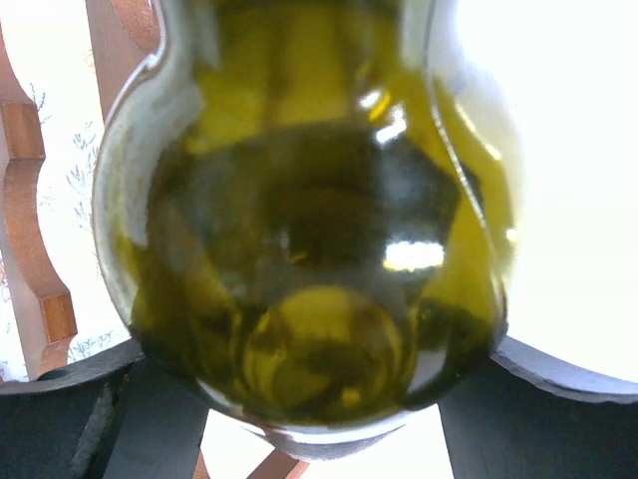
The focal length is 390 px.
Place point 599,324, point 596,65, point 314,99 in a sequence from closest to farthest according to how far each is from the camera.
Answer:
point 314,99, point 596,65, point 599,324

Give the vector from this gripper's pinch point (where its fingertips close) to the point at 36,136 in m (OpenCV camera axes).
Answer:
(-0.140, -0.073, 0.042)

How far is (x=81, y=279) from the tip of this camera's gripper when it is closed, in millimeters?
310

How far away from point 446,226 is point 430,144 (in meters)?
0.014

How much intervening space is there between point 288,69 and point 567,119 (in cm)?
40.8

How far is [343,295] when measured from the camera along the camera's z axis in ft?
0.219

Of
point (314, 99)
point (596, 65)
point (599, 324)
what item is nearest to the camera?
point (314, 99)

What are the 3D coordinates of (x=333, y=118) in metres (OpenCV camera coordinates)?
(0.002, -0.021, 0.067)

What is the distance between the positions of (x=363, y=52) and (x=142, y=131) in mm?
43

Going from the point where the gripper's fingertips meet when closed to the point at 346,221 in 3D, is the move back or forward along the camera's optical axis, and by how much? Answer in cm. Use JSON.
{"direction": "back", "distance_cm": 8.1}

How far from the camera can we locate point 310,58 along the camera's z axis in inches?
2.56

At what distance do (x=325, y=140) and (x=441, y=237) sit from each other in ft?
0.086

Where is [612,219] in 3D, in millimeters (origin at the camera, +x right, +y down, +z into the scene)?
(285, -24, 380)

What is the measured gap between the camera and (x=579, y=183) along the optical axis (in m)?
0.386

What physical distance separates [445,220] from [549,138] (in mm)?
395

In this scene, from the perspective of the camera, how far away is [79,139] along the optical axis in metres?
0.352

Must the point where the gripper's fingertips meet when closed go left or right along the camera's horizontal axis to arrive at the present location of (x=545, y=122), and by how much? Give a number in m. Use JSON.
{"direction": "right", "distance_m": 0.224}

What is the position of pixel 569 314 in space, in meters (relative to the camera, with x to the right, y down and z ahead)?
(0.268, 0.077, 0.420)

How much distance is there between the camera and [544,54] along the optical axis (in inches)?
14.57

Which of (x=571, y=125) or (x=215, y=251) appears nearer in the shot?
(x=215, y=251)

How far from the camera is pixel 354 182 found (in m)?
0.067

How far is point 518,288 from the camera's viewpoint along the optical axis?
43.9 cm

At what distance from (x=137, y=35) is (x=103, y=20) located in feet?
0.045

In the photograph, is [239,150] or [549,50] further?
[549,50]

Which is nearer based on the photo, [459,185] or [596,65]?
[459,185]

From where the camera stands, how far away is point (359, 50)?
0.065 metres

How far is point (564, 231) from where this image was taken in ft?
1.322
